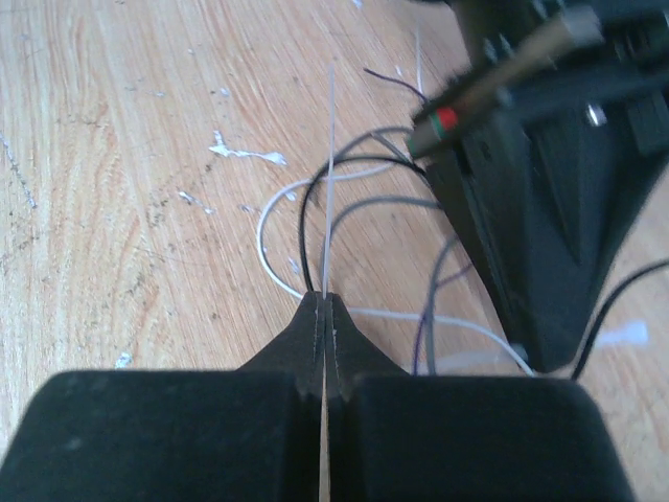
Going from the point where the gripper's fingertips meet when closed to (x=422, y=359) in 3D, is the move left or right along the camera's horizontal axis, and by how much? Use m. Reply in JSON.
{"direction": "right", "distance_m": 0.046}

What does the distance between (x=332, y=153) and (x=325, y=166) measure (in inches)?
0.42

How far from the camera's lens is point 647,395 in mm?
208

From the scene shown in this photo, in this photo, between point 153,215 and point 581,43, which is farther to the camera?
point 153,215

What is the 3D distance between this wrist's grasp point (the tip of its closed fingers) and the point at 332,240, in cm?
6.4

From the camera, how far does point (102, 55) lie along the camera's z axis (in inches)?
8.84

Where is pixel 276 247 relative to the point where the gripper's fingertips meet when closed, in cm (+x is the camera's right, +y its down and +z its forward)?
(-2.4, -2.1, 5.0)

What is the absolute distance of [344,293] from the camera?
0.197 metres

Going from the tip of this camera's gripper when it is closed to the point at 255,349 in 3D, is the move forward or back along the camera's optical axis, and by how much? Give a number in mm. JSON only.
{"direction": "forward", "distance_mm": 28}

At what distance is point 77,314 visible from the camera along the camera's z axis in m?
0.168

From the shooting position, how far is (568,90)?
11.4cm

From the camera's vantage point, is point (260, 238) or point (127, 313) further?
point (260, 238)

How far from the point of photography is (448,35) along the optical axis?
299 millimetres

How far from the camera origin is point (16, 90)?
20.4cm

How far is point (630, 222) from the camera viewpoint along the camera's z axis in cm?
13.0

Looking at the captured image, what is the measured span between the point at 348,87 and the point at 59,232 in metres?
0.177

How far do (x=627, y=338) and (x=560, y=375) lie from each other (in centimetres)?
5.2

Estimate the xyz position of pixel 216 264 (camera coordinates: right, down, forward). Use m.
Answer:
(-0.055, 0.005, 0.189)

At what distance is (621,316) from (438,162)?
16.0 cm

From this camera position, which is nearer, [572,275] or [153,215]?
[572,275]

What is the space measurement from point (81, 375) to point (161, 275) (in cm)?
15.8

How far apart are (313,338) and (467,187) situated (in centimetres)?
7.6

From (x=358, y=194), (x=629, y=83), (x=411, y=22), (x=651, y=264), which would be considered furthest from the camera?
(x=411, y=22)

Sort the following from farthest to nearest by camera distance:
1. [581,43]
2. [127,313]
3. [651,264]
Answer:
[651,264], [127,313], [581,43]

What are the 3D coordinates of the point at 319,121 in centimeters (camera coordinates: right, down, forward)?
(-1.0, -7.6, 23.8)

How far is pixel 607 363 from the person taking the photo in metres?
0.211

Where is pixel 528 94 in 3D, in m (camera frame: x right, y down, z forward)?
(0.052, -0.043, 0.111)
